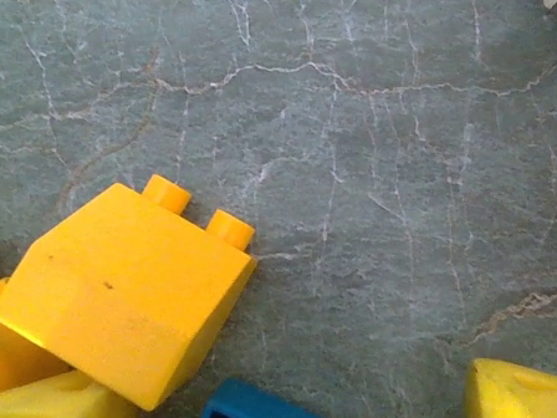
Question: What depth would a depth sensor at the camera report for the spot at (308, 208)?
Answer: Depth: 112mm.

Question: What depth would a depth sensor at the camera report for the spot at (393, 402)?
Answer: Depth: 104mm.

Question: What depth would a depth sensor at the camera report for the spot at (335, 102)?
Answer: Depth: 115mm.

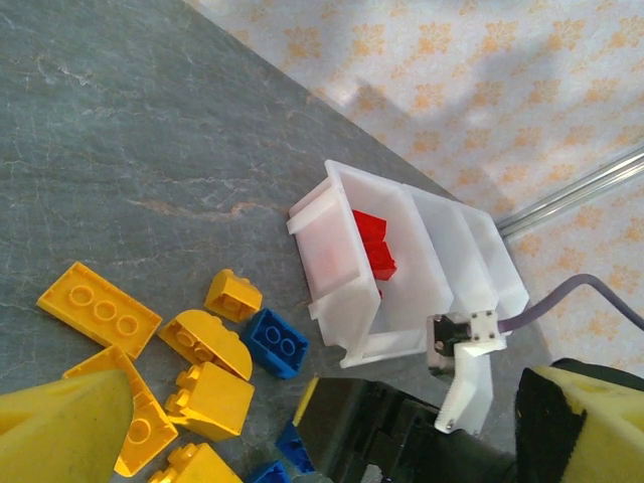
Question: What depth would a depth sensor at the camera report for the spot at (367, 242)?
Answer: Depth: 409mm.

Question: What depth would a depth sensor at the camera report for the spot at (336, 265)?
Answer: Depth: 359mm.

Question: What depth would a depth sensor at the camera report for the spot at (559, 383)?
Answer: Depth: 77mm.

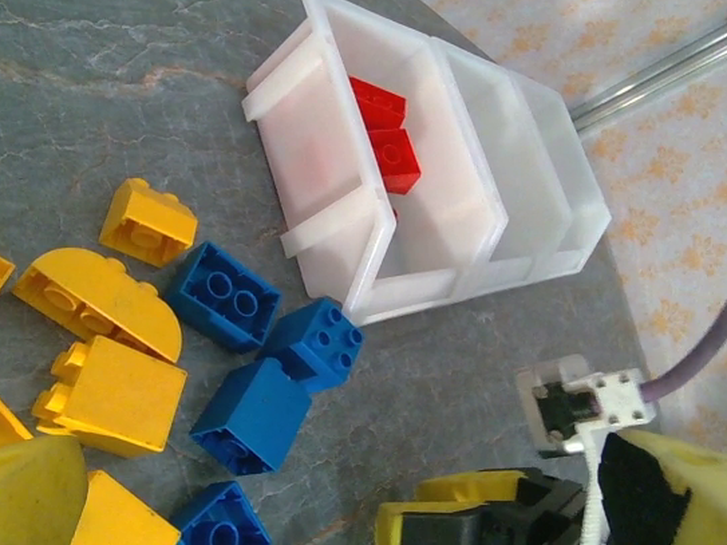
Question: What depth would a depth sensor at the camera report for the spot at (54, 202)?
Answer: Depth: 221mm.

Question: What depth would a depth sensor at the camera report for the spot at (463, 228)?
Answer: Depth: 353mm.

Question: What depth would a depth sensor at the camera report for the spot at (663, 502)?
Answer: Depth: 78mm.

